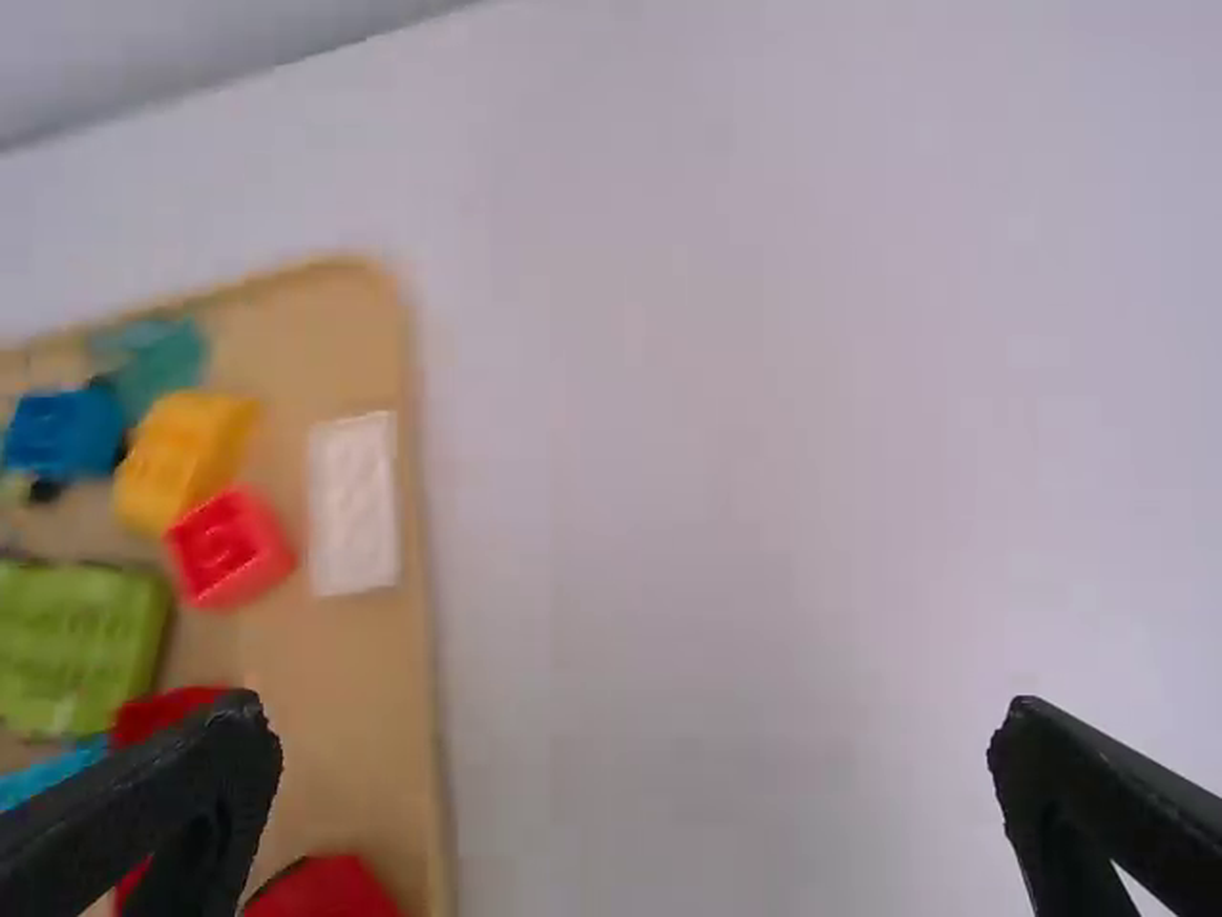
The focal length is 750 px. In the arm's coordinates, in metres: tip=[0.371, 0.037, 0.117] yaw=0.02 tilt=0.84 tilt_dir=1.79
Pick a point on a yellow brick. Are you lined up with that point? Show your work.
Yellow brick: at (184, 461)
Where the gripper would land if lowered straight down: (734, 742)
Gap right in the image ~ -0.194 m
Gap up in the image ~ 0.097 m
Image right, in the arm's axes = (cos(yaw), sin(yaw)) = (cos(0.02), sin(0.02)) = (1.000, 0.020)
Image up, in the arm's axes = (-sin(yaw), cos(yaw)) = (-0.020, 1.000)
Move = gap right * image right + gap up * image up = -0.194 * (1.000, 0.020) + 0.097 * (-0.020, 1.000) = (-0.196, 0.093) m
Target = tip + move = (0.371, 0.037) + (-0.196, 0.093) = (0.175, 0.130) m
Distance to move = sqrt((-0.196)**2 + 0.093**2) = 0.217 m
Lined up (within 0.02 m)? 0.217 >= 0.02, so no
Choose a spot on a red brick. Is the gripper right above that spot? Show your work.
Red brick: at (231, 547)
Where the gripper would land if lowered straight down: (734, 742)
Gap right in the image ~ -0.168 m
Gap up in the image ~ 0.063 m
Image right, in the arm's axes = (cos(yaw), sin(yaw)) = (cos(0.02), sin(0.02)) = (1.000, 0.020)
Image up, in the arm's axes = (-sin(yaw), cos(yaw)) = (-0.020, 1.000)
Move = gap right * image right + gap up * image up = -0.168 * (1.000, 0.020) + 0.063 * (-0.020, 1.000) = (-0.169, 0.060) m
Target = tip + move = (0.371, 0.037) + (-0.169, 0.060) = (0.202, 0.097) m
Distance to move = sqrt((-0.169)**2 + 0.060**2) = 0.179 m
Lined up (within 0.02 m)? 0.179 >= 0.02, so no
